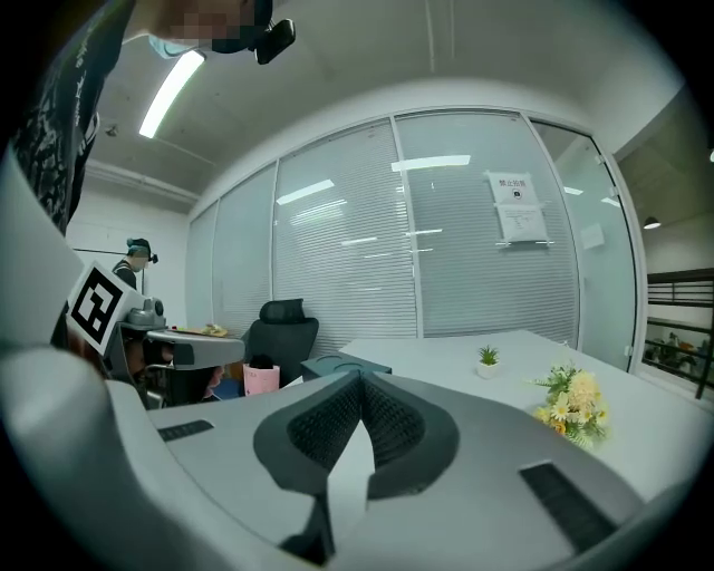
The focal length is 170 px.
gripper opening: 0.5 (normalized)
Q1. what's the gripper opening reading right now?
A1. 0.5 (normalized)

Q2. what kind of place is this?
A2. it looks like an office room with frosted or blinds-covered glass partitions.

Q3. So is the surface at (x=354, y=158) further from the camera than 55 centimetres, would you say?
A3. yep

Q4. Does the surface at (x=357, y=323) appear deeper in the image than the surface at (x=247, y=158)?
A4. nope

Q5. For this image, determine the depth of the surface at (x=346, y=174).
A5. It's about 112.6 centimetres away.

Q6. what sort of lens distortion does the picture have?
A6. strong fisheye, with dark corners

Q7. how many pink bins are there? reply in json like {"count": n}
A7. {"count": 1}

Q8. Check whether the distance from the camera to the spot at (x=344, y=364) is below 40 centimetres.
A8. nope

